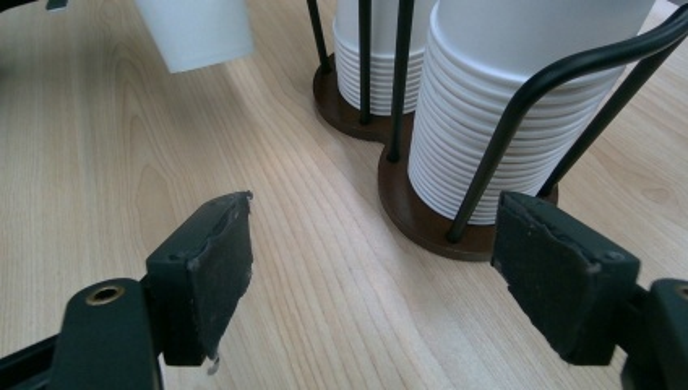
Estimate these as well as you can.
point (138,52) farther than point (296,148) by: 8 cm
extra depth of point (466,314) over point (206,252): 11 cm
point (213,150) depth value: 26 cm
